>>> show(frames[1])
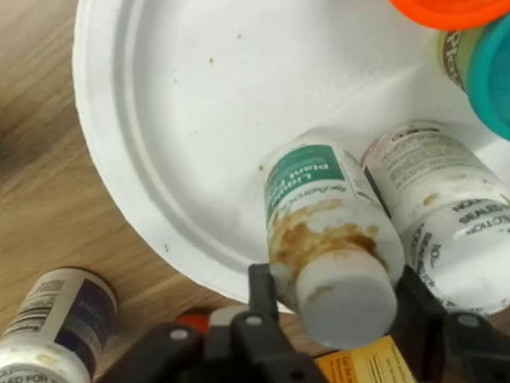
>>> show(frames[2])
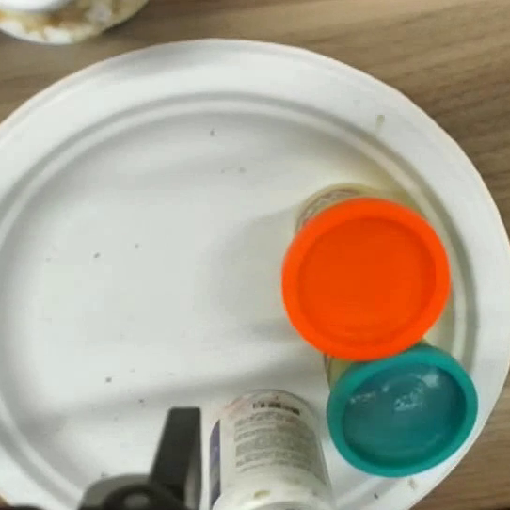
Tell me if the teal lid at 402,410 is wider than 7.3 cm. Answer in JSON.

{"estimate": false}

